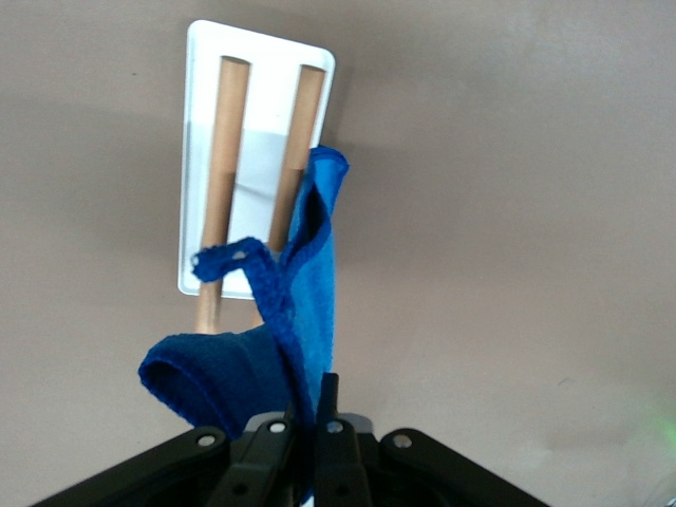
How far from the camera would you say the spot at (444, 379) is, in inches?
22.1 in.
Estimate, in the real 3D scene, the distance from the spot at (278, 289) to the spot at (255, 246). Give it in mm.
15 mm.
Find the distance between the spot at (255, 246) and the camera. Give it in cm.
12.1 cm.
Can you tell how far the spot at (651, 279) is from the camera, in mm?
529 mm.
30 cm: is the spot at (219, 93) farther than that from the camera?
No.
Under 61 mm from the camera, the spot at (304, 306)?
No.
